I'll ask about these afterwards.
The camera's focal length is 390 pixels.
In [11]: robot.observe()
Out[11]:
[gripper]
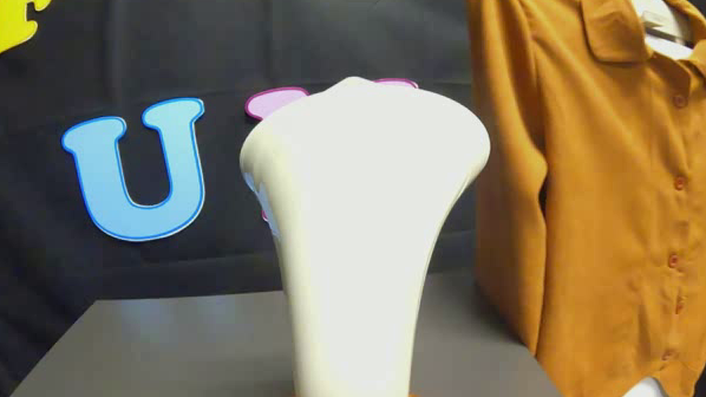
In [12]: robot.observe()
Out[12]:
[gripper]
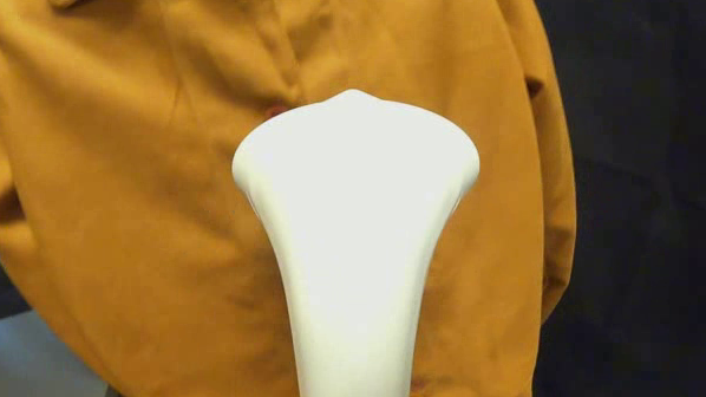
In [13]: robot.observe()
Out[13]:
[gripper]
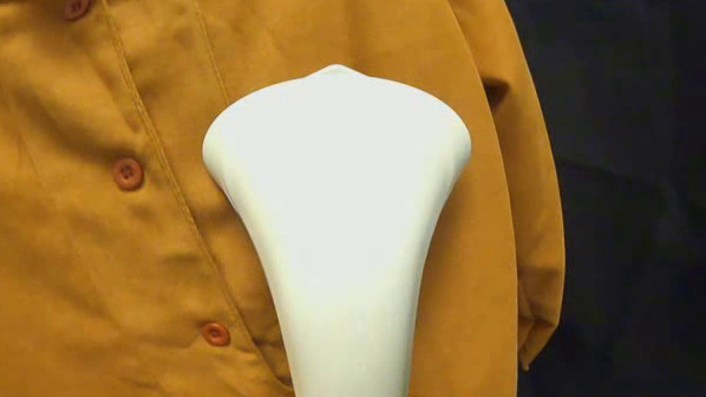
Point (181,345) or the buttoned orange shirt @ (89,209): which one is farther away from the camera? point (181,345)
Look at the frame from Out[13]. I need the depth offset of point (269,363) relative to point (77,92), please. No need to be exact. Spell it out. five centimetres
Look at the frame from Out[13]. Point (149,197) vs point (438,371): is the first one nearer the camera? yep
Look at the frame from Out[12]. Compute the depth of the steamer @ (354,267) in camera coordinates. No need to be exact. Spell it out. eleven centimetres
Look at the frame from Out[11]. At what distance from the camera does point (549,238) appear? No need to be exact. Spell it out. thirty centimetres
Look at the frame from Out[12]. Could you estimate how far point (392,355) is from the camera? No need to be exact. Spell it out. ten centimetres
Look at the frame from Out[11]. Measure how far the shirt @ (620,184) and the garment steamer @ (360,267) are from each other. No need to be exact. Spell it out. thirty-one centimetres
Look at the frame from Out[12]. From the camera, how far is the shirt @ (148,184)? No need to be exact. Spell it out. twenty centimetres
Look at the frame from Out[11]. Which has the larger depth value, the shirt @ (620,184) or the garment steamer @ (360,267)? the shirt
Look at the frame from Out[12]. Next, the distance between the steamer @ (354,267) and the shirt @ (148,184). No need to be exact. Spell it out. fifteen centimetres
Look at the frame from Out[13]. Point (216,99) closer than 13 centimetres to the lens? nope
